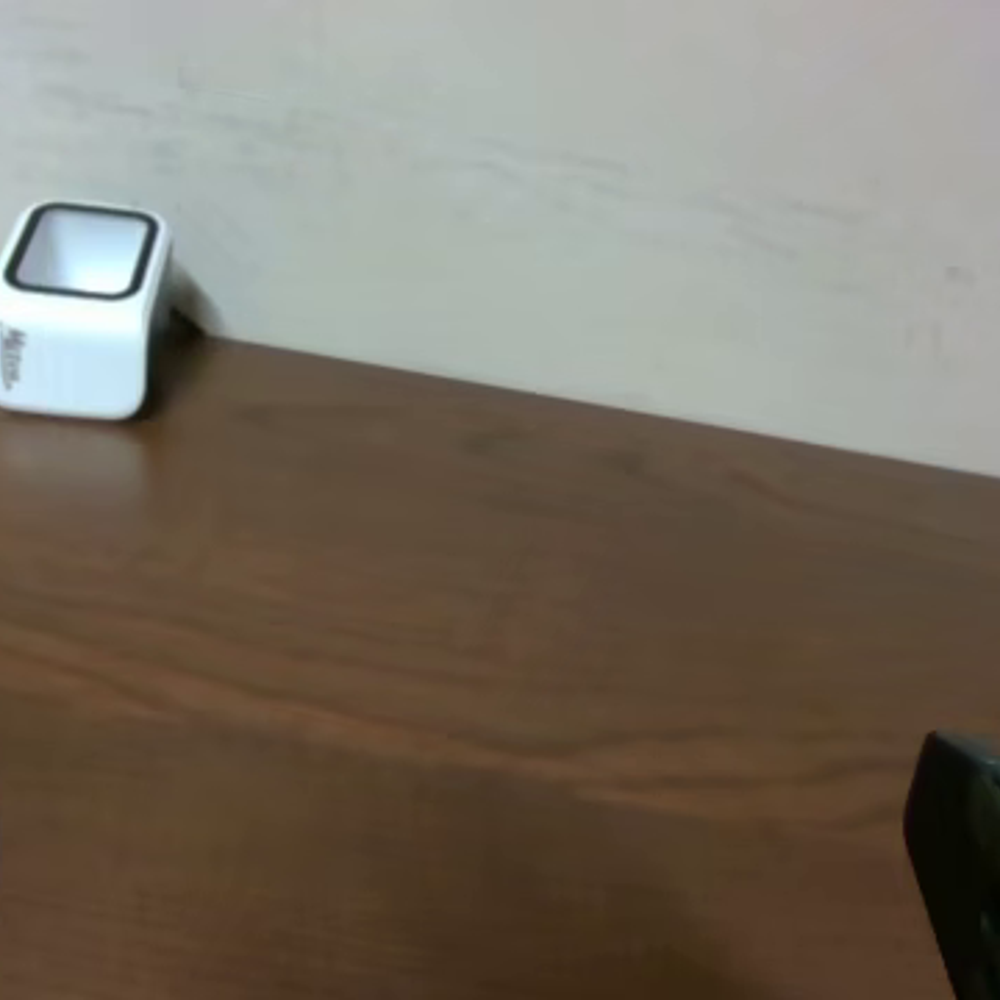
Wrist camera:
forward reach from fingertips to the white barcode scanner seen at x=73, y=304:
383 millimeters
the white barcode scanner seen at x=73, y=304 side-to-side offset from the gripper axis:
189 millimeters left
